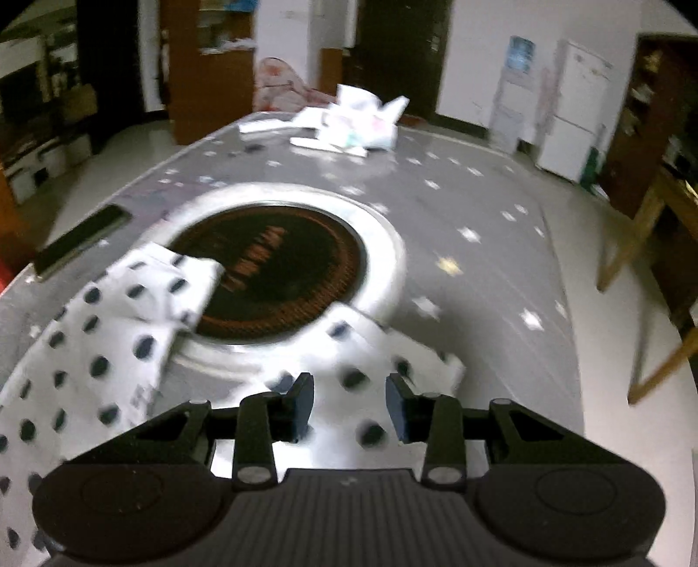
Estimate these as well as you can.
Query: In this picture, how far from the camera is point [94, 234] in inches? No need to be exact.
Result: Point [94, 234] is at a depth of 13 inches.
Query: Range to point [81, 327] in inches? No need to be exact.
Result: Point [81, 327] has a depth from the camera of 9 inches.
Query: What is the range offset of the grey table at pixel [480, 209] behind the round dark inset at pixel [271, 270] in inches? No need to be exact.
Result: The grey table at pixel [480, 209] sits deeper in the scene than the round dark inset at pixel [271, 270], by 5 inches.
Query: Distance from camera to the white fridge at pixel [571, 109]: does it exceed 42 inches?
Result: yep
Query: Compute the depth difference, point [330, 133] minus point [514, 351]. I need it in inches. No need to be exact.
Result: From the camera, point [330, 133] is more distant than point [514, 351] by 10 inches.
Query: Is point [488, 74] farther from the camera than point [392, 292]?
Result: yep
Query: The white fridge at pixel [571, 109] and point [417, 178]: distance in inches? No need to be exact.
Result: As the crow flies, the white fridge at pixel [571, 109] to point [417, 178] is 119 inches.
